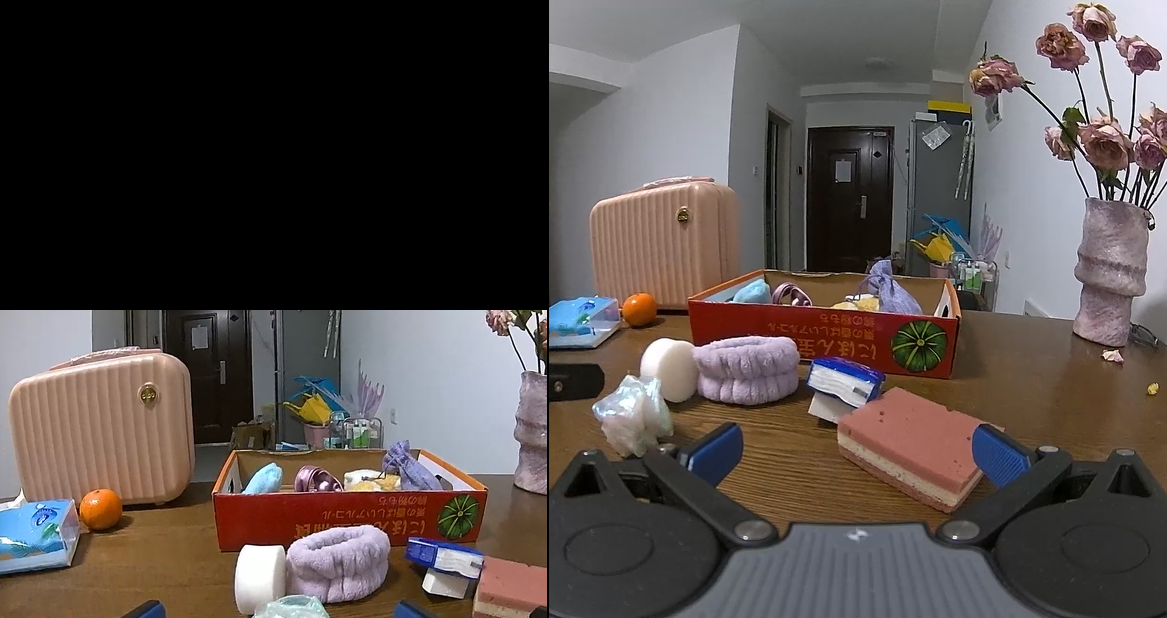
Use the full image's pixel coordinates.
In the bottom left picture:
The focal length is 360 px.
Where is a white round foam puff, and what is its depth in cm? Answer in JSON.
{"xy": [259, 578], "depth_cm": 26.6}
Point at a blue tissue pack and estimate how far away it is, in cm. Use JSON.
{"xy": [22, 537], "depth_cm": 33.5}
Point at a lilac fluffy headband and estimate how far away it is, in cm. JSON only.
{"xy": [337, 565], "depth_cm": 29.6}
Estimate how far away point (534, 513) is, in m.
0.496
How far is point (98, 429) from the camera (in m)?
0.474
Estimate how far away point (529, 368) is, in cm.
78.6
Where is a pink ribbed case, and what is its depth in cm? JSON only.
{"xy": [102, 433], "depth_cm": 47.7}
